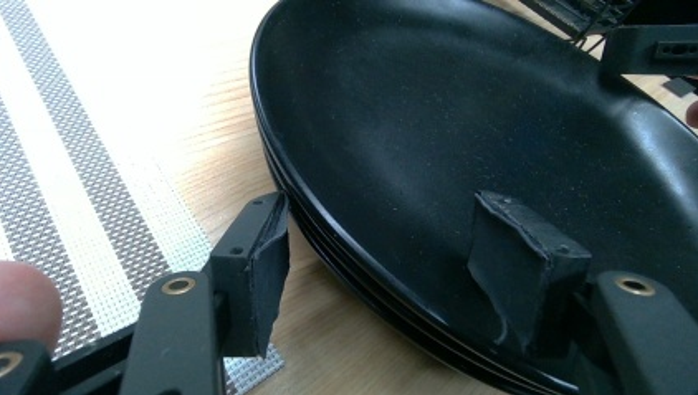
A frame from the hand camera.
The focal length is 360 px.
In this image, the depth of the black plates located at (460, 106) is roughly 18.3 cm.
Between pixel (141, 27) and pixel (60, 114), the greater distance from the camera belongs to pixel (141, 27).
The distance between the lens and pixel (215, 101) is 16.6 cm.
